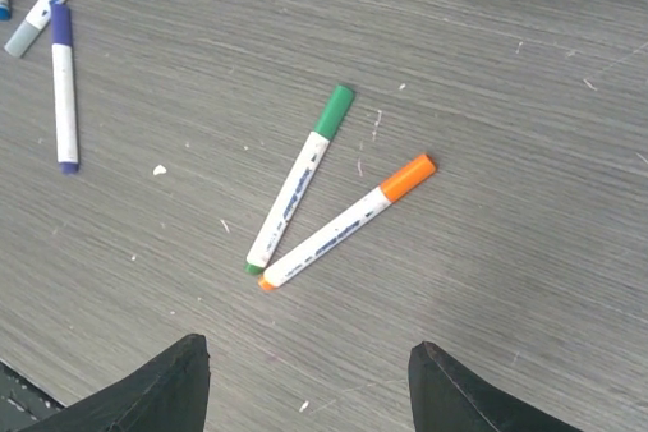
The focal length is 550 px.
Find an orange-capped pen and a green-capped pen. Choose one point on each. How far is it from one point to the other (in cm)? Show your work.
Orange-capped pen: at (345, 223), depth ≈ 31.4 cm
Green-capped pen: at (292, 197), depth ≈ 32.9 cm
Offset in the image plane ≈ 3.5 cm
Depth offset = 32.9 − 31.4 = 1.5 cm
Straight-line distance = √(offset in the image plane² + depth offset²) = √(3.5² + 1.5²) = 3.8 cm
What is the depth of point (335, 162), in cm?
32.6
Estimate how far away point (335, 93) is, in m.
0.317
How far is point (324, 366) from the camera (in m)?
0.331
